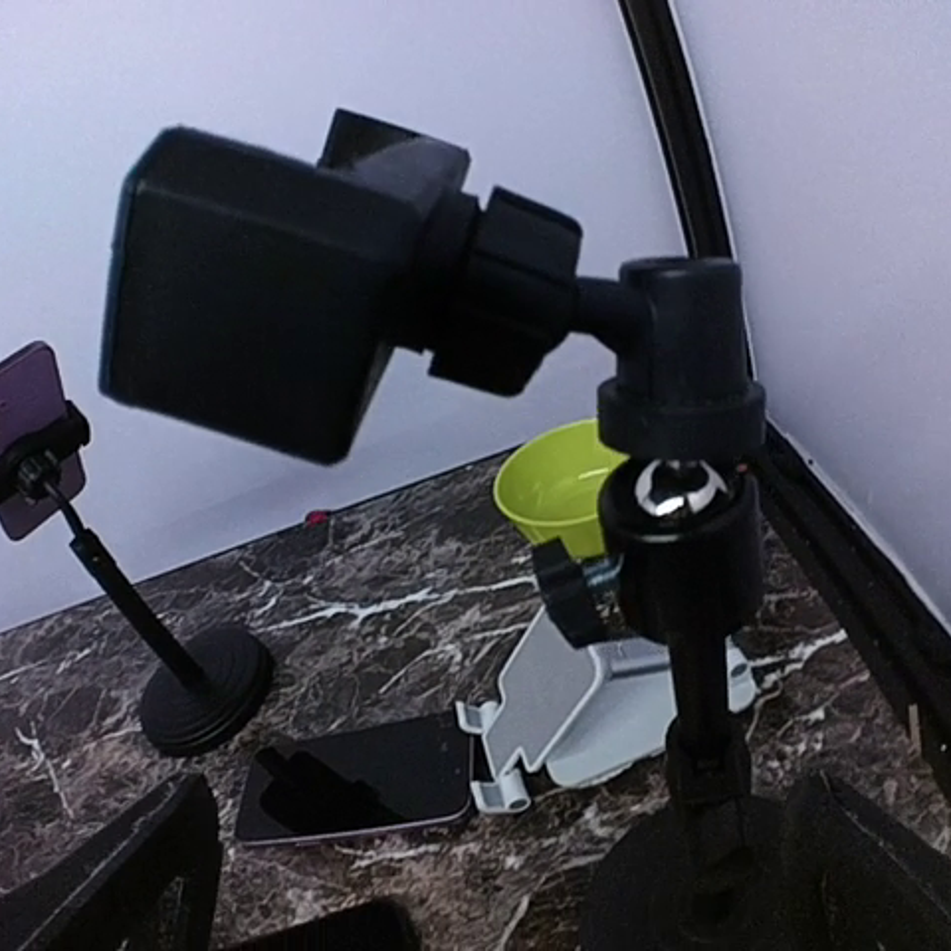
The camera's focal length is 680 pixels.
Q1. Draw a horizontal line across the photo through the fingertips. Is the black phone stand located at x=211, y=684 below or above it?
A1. In the photo, the black phone stand located at x=211, y=684 is above the fingertips.

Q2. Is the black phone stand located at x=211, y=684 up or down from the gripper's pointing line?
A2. Go down.

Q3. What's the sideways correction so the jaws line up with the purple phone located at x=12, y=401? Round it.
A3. Close to 27 cm to the left.

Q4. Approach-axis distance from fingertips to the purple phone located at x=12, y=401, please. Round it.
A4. Around 23 cm forward.

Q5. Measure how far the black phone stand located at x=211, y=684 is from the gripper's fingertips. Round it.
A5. The gap is 40 cm.

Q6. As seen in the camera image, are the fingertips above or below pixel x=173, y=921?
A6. The fingertips appear above pixel x=173, y=921 in the camera image.

